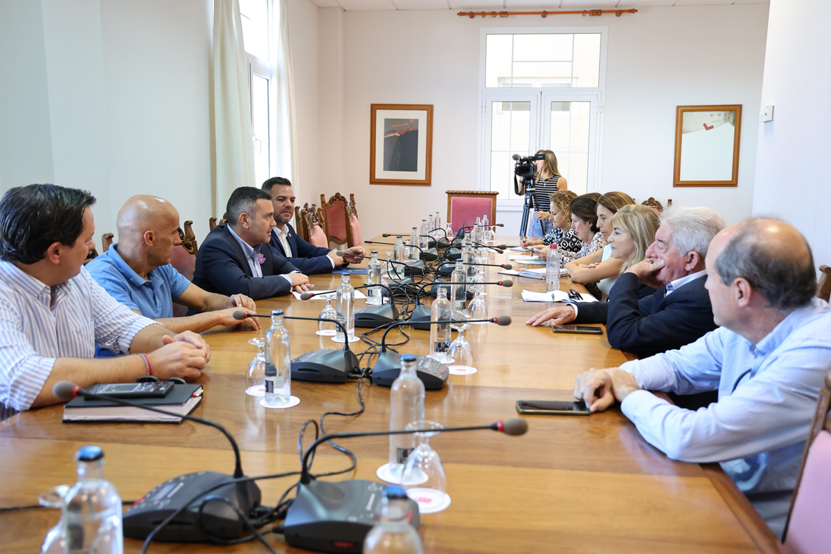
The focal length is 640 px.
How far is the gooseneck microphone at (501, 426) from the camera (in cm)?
89.5
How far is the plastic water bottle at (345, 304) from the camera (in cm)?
213.3
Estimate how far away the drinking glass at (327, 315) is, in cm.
220.1
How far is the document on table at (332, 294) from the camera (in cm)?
282.6
